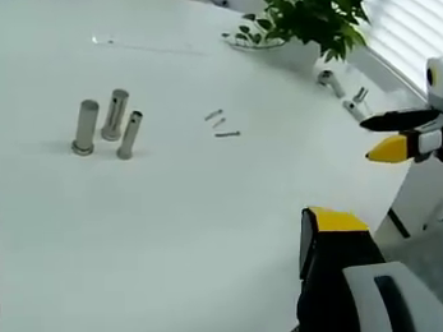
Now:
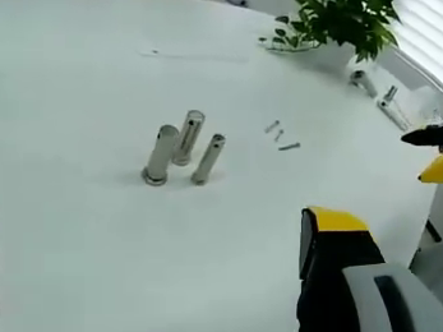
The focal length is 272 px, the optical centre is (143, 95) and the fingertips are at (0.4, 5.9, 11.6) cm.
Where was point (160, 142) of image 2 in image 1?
[83, 115]
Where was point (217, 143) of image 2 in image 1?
[134, 118]
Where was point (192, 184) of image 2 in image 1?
[116, 158]
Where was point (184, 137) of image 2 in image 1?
[111, 113]
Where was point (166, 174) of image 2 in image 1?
[92, 146]
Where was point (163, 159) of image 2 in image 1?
[87, 131]
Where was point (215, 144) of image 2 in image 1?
[132, 120]
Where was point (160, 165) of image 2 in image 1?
[85, 137]
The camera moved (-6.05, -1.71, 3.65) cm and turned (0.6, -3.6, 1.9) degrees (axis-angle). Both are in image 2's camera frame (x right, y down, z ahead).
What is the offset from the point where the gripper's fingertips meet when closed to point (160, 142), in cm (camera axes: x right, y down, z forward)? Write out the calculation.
Match in image 1: (83, 115)
Lens distortion: small
Corrected for the turn = (83, 115) rotated by (-0.6, 3.6, -1.9) degrees = (101, 119)
Parallax in x = 101 - 160 = -59 px
Pixels from centre = 101 - 143 = -42 px
Depth = (focal length * move right - pixels from centre * move ahead) / parallax = (272 * (-6.05) - (-42) * 3.65) / (-59) = (-1645.6 - (-153.3)) / (-59) = -1492.3 / (-59) = 25.3 cm
Right of the camera = (x - centre x) * depth / focal length = (160 - 143) * 25.3 / 272 = 1.6 cm
Down from the camera = (y - centre y) * depth / focal length = (142 - 95) * 25.3 / 272 = 4.4 cm
Offset = (right, down, depth) - fingertips = (1.6, 4.4, 25.3) - (0.4, 5.9, 11.6) = (1.2, -1.5, 13.7) cm
Would closing now pinch that exact spot? no
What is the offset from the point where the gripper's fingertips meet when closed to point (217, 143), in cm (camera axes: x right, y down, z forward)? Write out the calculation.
Match in image 1: (134, 118)
Lens distortion: small
Corrected for the turn = (134, 118) rotated by (-0.6, 3.6, -1.9) degrees = (152, 121)
Parallax in x = 152 - 217 = -65 px
Pixels from centre = 152 - 143 = 9 px
Depth = (focal length * move right - pixels from centre * move ahead) / parallax = (272 * (-6.05) - 9 * 3.65) / (-65) = (-1645.6 - 32.85) / (-65) = -1678.45 / (-65) = 25.8 cm
Right of the camera ≈ 7.3 cm
Down from the camera ≈ 4.8 cm
Offset = (right, down, depth) - fingertips = (7.3, 4.8, 25.8) - (0.4, 5.9, 11.6) = (6.9, -1.1, 14.2) cm
Would closing now pinch that exact spot? no
